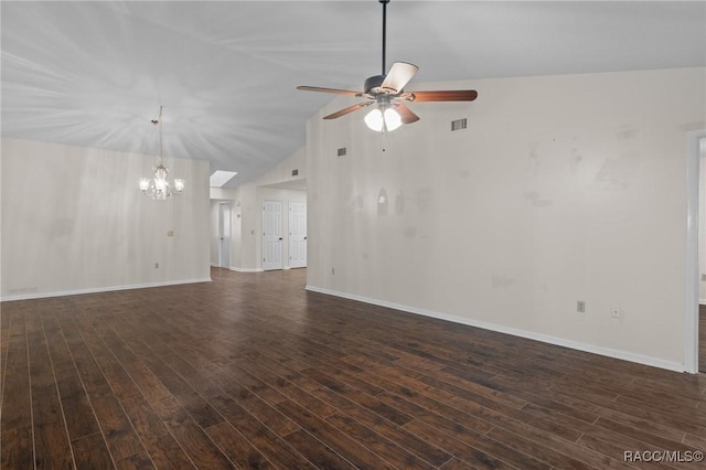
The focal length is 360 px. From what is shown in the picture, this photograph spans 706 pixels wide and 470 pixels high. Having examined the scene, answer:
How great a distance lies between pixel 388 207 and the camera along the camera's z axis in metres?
5.75

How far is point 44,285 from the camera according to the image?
650cm

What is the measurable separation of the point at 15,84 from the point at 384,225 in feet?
16.9

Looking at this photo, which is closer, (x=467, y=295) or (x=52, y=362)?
(x=52, y=362)

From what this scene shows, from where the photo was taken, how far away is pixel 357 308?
567cm

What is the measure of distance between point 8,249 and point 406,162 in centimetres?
693

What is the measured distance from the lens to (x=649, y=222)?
341 cm

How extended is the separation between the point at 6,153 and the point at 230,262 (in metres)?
5.84

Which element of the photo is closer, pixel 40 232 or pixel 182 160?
pixel 40 232

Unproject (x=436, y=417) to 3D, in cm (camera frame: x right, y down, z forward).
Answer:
(57, 124, 243)

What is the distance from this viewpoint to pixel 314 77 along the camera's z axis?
512 centimetres

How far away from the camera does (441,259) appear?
16.5 ft

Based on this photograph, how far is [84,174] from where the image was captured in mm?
6891

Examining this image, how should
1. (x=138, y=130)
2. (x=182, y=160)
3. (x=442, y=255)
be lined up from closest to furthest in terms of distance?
(x=442, y=255) < (x=138, y=130) < (x=182, y=160)

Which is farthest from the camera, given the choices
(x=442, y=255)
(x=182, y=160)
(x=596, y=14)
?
(x=182, y=160)

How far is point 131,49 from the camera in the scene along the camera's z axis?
378 cm

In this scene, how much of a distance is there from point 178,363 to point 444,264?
3.44 metres

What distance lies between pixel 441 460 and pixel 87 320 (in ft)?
16.8

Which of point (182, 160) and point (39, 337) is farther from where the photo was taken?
point (182, 160)

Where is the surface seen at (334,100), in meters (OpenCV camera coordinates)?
(-0.33, -2.45, 6.52)

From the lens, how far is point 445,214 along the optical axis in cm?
498

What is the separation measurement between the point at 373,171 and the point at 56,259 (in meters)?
6.04

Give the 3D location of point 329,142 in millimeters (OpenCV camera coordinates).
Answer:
(-453, -1758, 6812)
